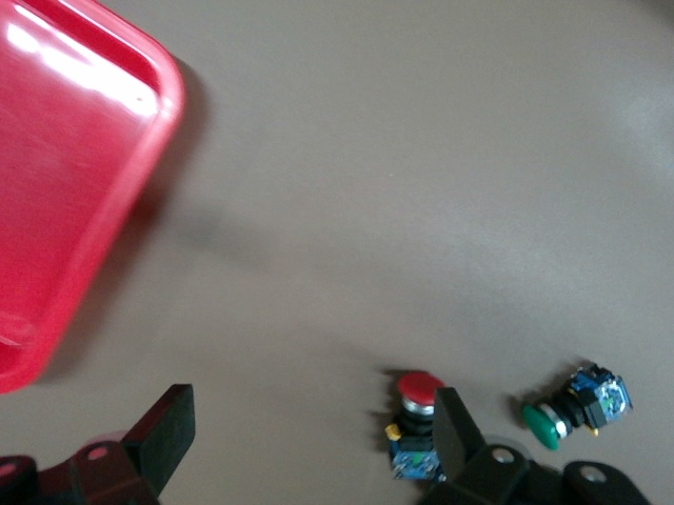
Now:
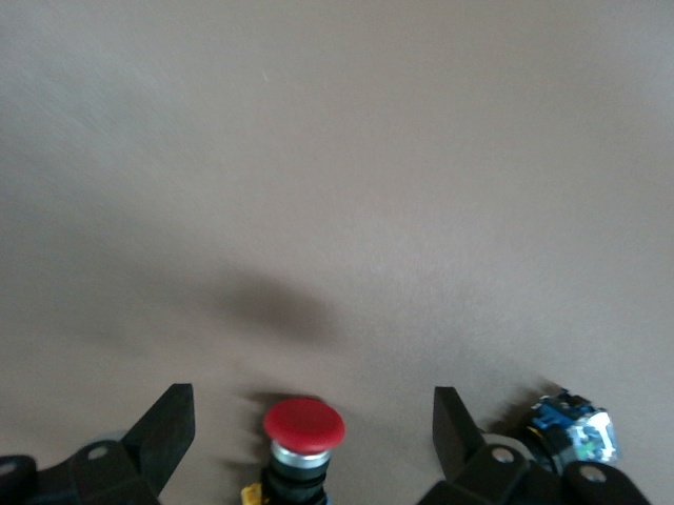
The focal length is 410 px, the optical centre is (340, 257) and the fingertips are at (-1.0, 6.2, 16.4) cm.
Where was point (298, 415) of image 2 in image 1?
[417, 382]
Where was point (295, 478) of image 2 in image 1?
[419, 420]
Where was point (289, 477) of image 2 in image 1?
[415, 419]
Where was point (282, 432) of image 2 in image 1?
[411, 393]
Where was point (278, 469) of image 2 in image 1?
[408, 415]
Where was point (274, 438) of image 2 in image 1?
[406, 396]
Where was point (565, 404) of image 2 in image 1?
[594, 373]
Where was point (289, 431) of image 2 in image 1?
[412, 392]
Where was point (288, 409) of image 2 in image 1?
[408, 380]
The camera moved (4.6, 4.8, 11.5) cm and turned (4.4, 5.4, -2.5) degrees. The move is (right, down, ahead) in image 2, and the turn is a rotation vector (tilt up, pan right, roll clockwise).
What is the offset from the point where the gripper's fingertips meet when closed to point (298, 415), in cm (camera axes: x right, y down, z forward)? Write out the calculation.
Same point in image 1: (417, 382)
Lens distortion: small
Without the rotation = (417, 382) rotated by (-4.4, -5.4, 2.5) degrees = (373, 418)
Shift in x = 373 - 298 = 75 px
Pixels from centre = 373 - 340 = 33 px
Depth = (focal length * move right - pixels from centre * move ahead) / shift = (410 * 4.6 - 33 * 11.5) / 75 = (1886 - 379.5) / 75 = 1506.5 / 75 = 20.1 cm
Right of the camera = (x - centre x) * depth / focal length = (298 - 340) * 20.1 / 410 = -2.1 cm
Down from the camera = (y - centre y) * depth / focal length = (415 - 257) * 20.1 / 410 = 7.7 cm
From the fingertips = (right, down, depth) - fingertips = (-2.1, 7.7, 20.1) - (-1.0, 6.2, 16.4) = (-1.1, 1.5, 3.7) cm
Would the fingertips close on that exact spot? no
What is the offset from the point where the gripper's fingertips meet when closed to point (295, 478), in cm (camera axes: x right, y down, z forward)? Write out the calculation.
Same point in image 1: (419, 420)
Lens distortion: small
Without the rotation = (419, 420) rotated by (-4.4, -5.4, 2.5) degrees = (374, 458)
Shift in x = 374 - 295 = 79 px
Pixels from centre = 374 - 340 = 34 px
Depth = (focal length * move right - pixels from centre * move ahead) / shift = (410 * 4.6 - 34 * 11.5) / 79 = (1886 - 391) / 79 = 1495 / 79 = 18.9 cm
Right of the camera ~ -2.1 cm
Down from the camera ~ 10.3 cm
From the fingertips = (right, down, depth) - fingertips = (-2.1, 10.3, 18.9) - (-1.0, 6.2, 16.4) = (-1.1, 4.1, 2.5) cm
Would the fingertips close on that exact spot? no
